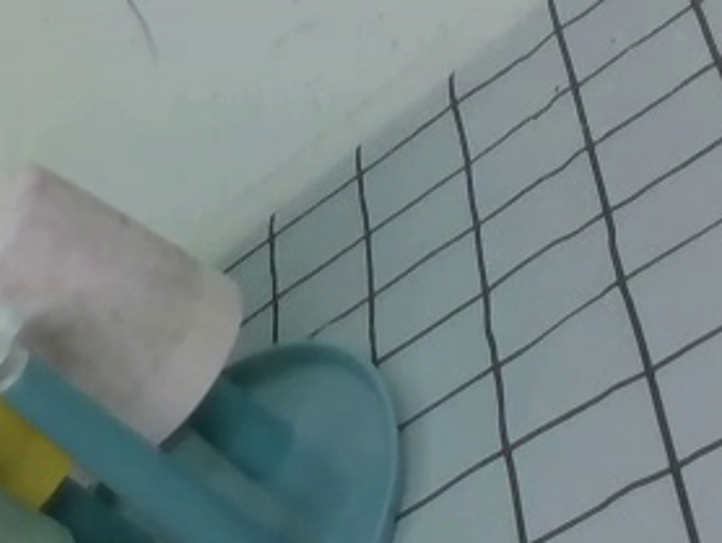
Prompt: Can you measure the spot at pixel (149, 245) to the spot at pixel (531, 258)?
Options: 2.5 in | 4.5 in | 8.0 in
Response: 4.5 in

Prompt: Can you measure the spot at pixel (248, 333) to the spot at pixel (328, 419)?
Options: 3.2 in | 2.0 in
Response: 3.2 in

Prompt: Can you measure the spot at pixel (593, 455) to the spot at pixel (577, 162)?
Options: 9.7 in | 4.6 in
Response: 4.6 in

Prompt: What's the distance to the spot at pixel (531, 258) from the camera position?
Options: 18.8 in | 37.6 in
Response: 18.8 in

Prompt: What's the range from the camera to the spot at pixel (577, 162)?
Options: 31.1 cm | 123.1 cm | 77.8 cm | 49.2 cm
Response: 49.2 cm

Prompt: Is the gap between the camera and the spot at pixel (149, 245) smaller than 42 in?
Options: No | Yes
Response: Yes

